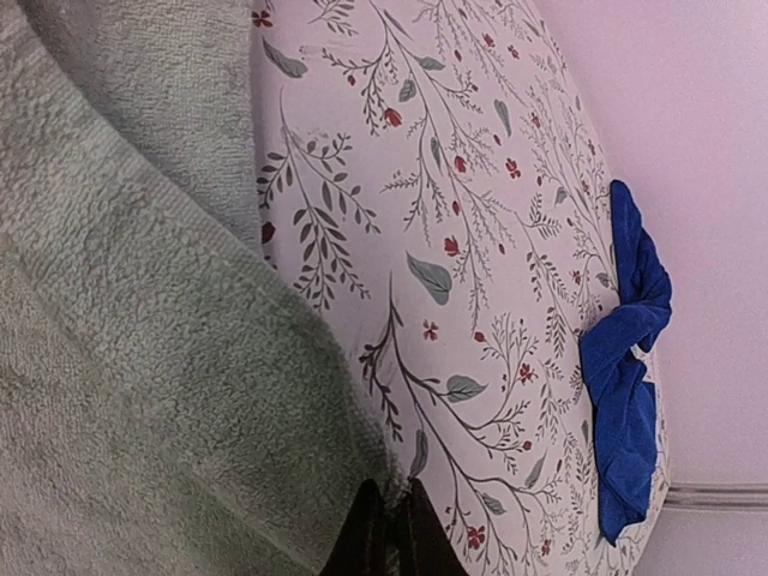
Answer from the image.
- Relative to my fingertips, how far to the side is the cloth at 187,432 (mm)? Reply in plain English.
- Estimate: 65 millimeters to the left.
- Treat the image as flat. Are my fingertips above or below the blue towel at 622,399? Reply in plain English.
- The fingertips appear below the blue towel at 622,399 in the image.
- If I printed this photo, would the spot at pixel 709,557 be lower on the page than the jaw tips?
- Yes.
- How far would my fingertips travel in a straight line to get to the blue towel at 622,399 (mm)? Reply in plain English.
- 264 millimeters away.
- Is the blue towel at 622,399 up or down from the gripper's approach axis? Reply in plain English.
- Go down.
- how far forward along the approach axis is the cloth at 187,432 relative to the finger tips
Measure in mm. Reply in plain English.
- About 22 millimeters.
